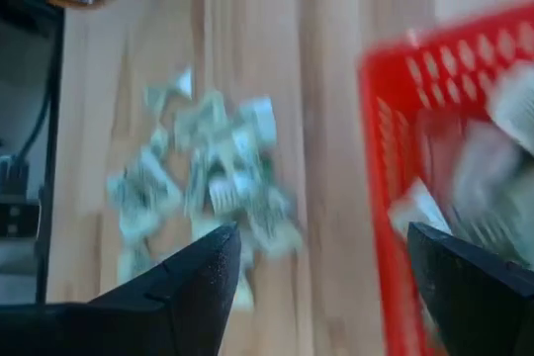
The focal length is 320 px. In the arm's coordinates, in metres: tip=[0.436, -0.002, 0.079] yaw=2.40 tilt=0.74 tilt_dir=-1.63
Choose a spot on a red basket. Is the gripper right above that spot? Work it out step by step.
Red basket: at (436, 74)
Spot straight below the gripper: (390, 236)
Error right in the image ≈ 0.034 m
Error up in the image ≈ 0.073 m
Image right, in the arm's axes = (cos(yaw), sin(yaw)) = (cos(2.40), sin(2.40)) = (-0.737, 0.675)
Image up, in the arm's axes = (-sin(yaw), cos(yaw)) = (-0.675, -0.737)
Move = error right × image right + error up × image up = 0.034 × (-0.737, 0.675) + 0.073 × (-0.675, -0.737) = (-0.074, -0.031) m
New position = tip + move = (0.436, -0.002) + (-0.074, -0.031) = (0.362, -0.033) m
Distance to move = √((-0.074)² + (-0.031)²) = 0.080 m
Lined up (within 0.02 m)? 0.080 ≥ 0.02, so no
